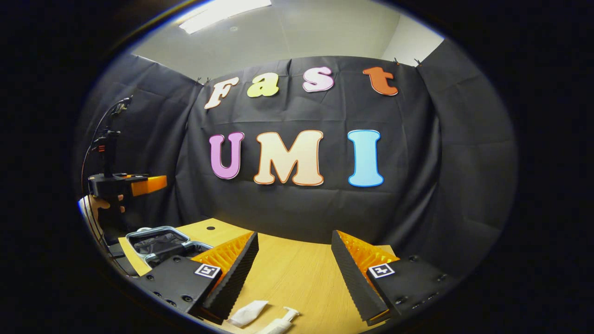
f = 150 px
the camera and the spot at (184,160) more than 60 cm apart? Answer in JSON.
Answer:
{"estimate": true}
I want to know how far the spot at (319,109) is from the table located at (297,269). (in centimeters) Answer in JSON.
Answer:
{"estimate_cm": 87.3}
